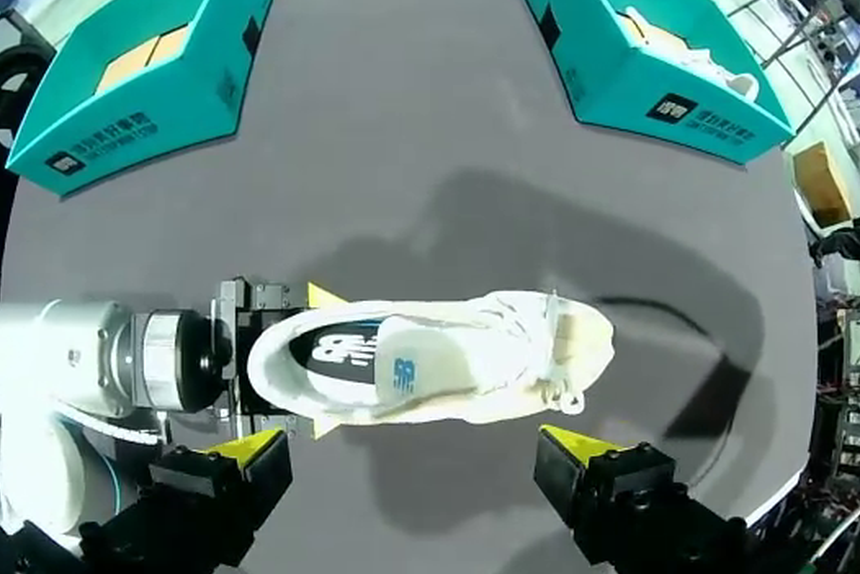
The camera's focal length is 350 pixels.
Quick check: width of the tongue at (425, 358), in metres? I'd say 0.045 metres.
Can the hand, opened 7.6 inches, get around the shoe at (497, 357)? yes
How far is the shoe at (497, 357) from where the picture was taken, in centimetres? 23.3 centimetres, roughly.
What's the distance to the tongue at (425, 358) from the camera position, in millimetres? I'd estimate 223 millimetres.
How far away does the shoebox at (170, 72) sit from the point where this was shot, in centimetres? 20.0 centimetres or so.
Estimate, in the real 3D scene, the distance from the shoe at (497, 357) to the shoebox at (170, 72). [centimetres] Around 37.4 centimetres.
